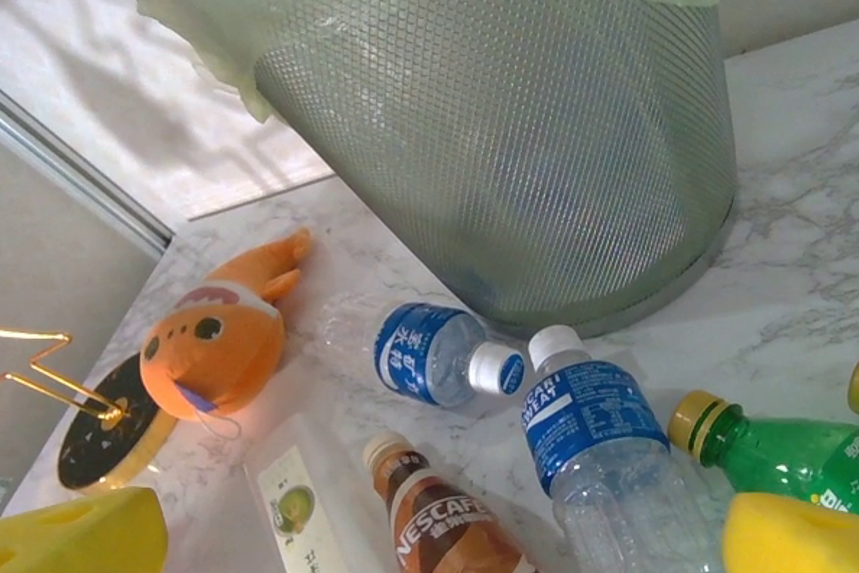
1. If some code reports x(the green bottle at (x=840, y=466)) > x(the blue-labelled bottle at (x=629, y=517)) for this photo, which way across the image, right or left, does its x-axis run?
Right
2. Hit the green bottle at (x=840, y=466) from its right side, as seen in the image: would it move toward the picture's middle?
Yes
